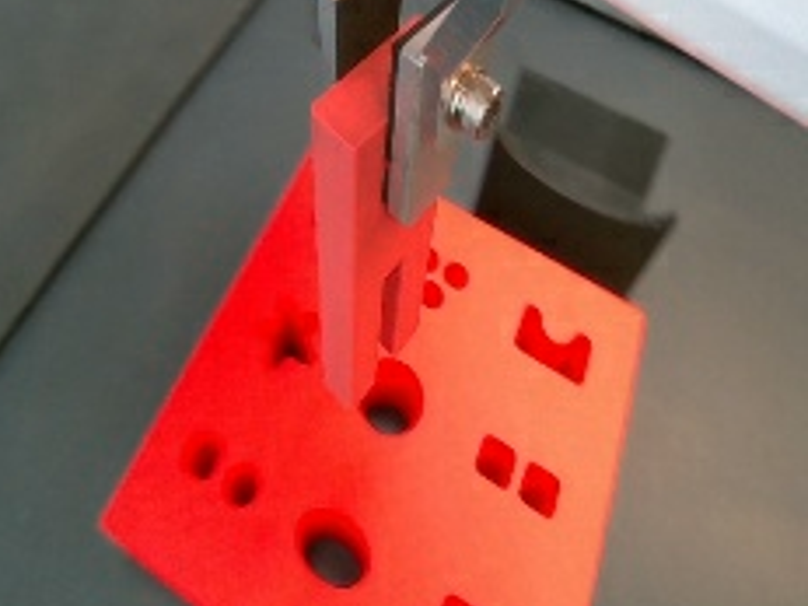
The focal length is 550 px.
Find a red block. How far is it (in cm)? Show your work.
Location: (445, 523)
Endpoints: (198, 352), (595, 573)
Apparent span = sqrt((595 - 198)**2 + (573 - 352)**2) = 454 px
True span ~ 22.5 cm
Distance = focal length * true span / apparent span = 550 * 22.5 / 454 = 27.3 cm
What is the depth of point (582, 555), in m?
0.273
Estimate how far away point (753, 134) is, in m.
0.461
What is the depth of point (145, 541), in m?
0.268
